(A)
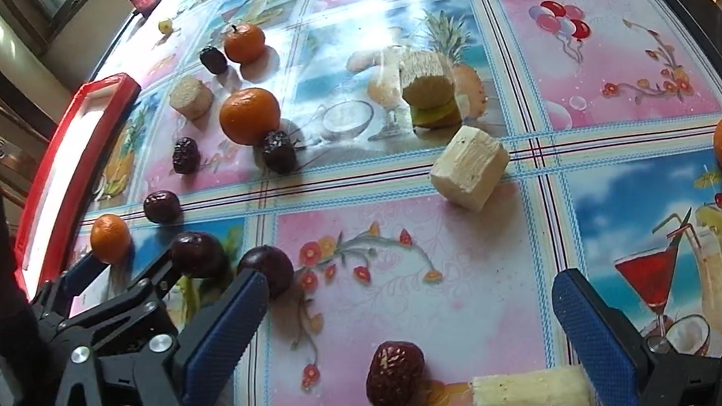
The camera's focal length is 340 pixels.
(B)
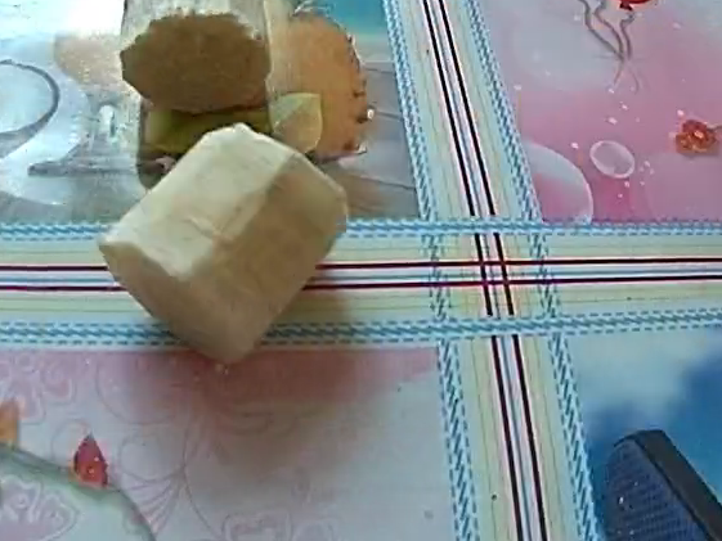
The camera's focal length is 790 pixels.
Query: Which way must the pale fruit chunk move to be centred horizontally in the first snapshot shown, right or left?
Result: Left.
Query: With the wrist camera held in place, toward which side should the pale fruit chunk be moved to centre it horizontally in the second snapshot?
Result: Right.
